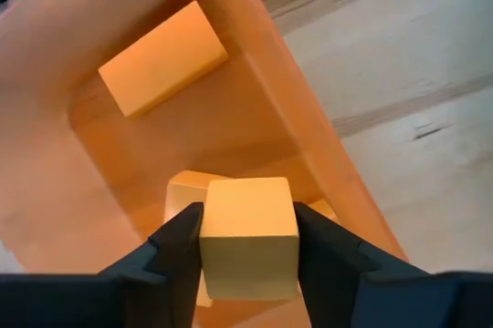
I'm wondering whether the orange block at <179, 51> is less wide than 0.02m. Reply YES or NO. NO
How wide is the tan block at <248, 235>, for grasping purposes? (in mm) Somewhere near 28mm.
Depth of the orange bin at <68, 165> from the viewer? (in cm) Somewhere near 17.0cm.
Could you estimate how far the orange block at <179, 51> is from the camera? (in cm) Depth: 14.2cm.
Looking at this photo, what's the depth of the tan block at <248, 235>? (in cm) Close to 8.3cm.
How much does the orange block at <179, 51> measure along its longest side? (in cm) I'd put the orange block at <179, 51> at 6.0cm.
